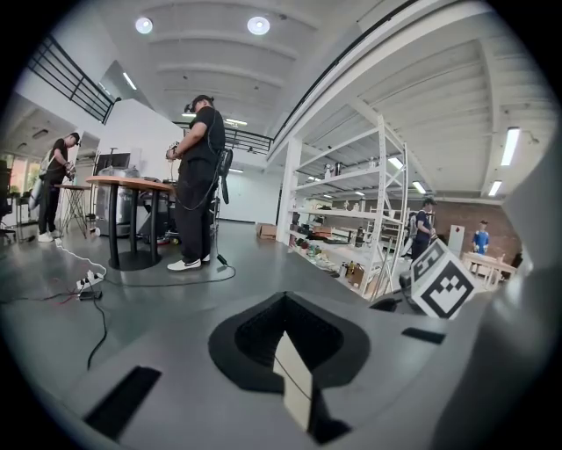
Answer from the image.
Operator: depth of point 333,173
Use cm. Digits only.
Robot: 170.7
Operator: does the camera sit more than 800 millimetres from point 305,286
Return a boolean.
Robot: true
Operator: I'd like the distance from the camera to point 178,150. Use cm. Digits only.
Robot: 84.3
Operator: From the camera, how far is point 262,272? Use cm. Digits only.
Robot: 129.5
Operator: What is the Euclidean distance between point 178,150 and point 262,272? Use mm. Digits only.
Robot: 1363
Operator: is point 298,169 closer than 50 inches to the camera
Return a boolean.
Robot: false
